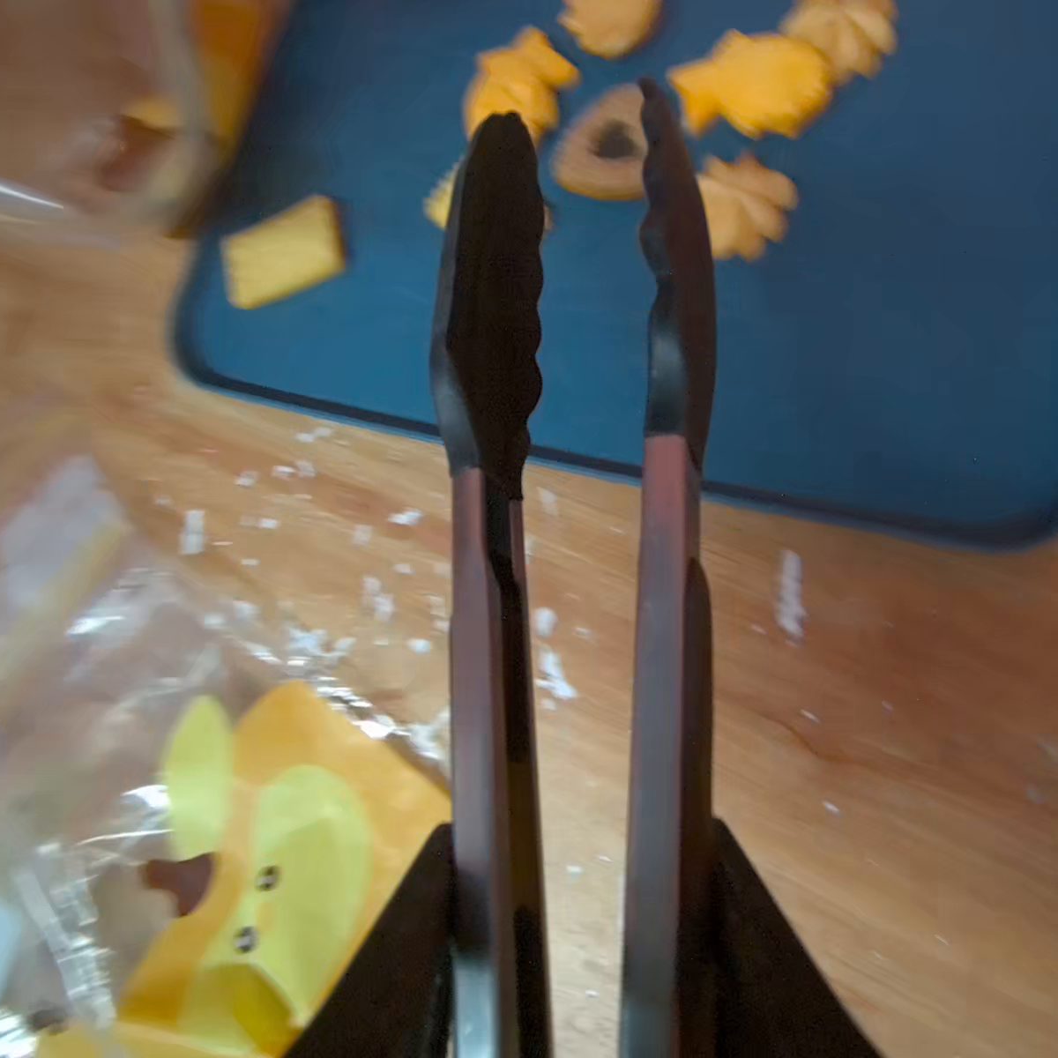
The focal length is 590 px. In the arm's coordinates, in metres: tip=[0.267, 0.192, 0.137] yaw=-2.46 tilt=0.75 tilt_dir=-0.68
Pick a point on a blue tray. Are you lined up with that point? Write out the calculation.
Blue tray: pixel (920, 332)
Going straight down, the gripper lands at: (584, 853)
Offset right in the picture: about 0.105 m
Offset up in the picture: about 0.147 m
Picture right, in the arm's axes = (cos(yaw), sin(yaw)) = (cos(-2.46), sin(-2.46)) = (-0.777, -0.630)
Picture up, in the arm's axes = (-sin(yaw), cos(yaw)) = (0.630, -0.777)
Move = offset right * picture right + offset up * picture up = 0.105 * (-0.777, -0.630) + 0.147 * (0.630, -0.777) = (0.011, -0.180) m
New position = tip + move = (0.267, 0.192) + (0.011, -0.180) = (0.278, 0.012) m
Length of the move = sqrt(0.011^2 + (-0.180)^2) = 0.180 m
Lined up (within 0.02 m)? 0.180 >= 0.02, so no
